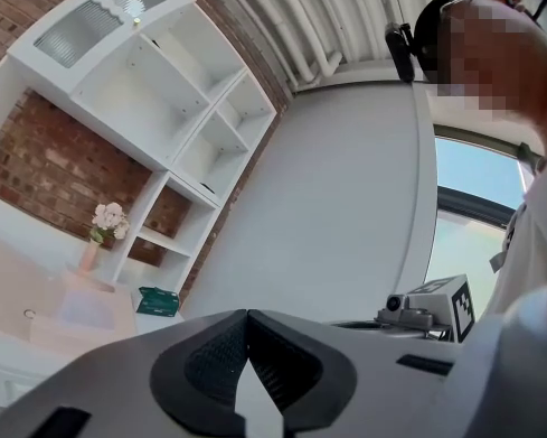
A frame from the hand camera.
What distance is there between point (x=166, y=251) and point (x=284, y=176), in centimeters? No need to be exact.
The segment joining point (x=166, y=251) and point (x=284, y=176) has a length of 88 centimeters.

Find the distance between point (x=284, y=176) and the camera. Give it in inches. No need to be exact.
Point (x=284, y=176) appears at a camera distance of 45 inches.

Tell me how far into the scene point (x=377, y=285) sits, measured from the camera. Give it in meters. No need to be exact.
In camera coordinates, point (x=377, y=285) has a depth of 0.65 meters.

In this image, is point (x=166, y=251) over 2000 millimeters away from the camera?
no

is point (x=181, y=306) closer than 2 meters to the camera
yes

